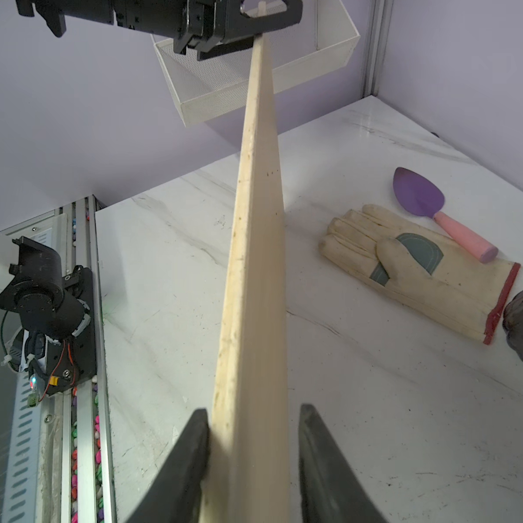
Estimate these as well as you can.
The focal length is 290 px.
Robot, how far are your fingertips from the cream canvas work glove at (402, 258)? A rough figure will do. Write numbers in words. forty centimetres
